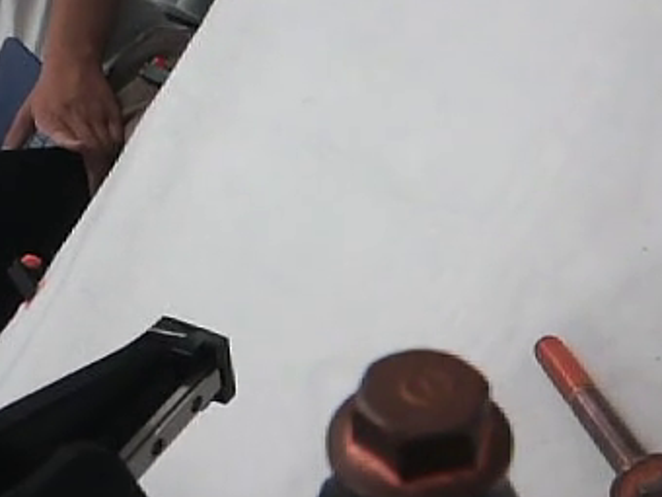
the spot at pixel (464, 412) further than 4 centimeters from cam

yes

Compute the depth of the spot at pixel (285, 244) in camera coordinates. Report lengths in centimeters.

44.6 centimeters

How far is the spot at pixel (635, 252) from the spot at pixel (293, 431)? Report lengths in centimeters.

15.2 centimeters

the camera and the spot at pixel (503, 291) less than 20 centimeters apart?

no

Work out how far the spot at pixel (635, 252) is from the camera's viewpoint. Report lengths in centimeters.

28.7 centimeters

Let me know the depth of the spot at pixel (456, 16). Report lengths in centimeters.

43.6 centimeters

